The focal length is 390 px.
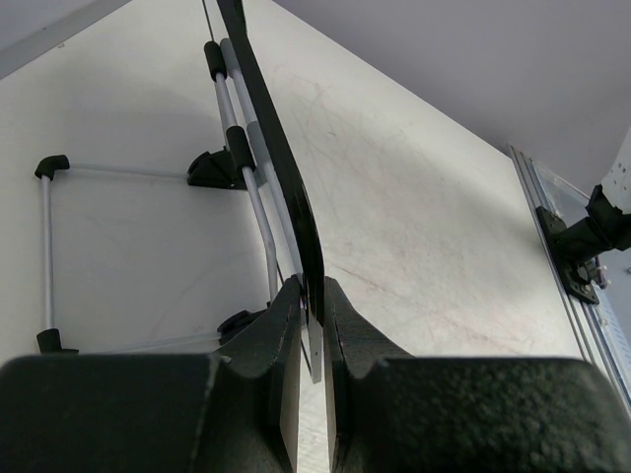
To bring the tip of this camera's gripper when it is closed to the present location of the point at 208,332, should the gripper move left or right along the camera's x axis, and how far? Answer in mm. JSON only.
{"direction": "left", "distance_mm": 77}

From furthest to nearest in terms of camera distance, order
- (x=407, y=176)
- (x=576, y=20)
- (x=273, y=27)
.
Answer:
(x=576, y=20)
(x=273, y=27)
(x=407, y=176)

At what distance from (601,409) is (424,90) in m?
0.86

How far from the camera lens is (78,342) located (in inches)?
9.18

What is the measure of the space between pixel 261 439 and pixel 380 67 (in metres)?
0.83

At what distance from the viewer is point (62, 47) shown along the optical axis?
1.188ft

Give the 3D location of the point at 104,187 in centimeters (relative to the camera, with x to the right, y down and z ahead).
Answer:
(-16.8, -4.3, 30.0)

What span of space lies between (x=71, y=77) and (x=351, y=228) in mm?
303

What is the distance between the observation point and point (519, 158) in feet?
2.81

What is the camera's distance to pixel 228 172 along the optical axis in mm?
348

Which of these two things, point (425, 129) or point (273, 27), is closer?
point (273, 27)

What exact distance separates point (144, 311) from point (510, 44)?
0.79 metres

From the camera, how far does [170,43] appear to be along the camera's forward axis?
45.1 cm

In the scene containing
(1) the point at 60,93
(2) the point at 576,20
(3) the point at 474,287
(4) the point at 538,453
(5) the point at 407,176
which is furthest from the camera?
(2) the point at 576,20

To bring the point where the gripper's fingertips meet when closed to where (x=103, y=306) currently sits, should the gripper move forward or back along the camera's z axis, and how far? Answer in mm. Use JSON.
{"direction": "forward", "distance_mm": 102}

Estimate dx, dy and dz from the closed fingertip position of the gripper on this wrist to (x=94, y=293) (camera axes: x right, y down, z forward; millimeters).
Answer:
(-146, 16, 104)

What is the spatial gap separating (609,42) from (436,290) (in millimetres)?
638

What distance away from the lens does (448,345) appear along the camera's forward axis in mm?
395

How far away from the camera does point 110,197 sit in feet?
0.98

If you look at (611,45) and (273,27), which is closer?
(273,27)

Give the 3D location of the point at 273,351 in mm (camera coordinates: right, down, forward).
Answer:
(-9, 22, 79)

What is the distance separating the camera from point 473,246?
0.54m

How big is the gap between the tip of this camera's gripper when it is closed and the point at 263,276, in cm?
18.6

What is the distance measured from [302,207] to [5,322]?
0.21 meters

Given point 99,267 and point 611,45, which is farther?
point 611,45

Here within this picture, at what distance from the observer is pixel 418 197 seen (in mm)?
537

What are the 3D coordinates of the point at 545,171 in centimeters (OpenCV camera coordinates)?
(52.7, -16.4, 89.0)
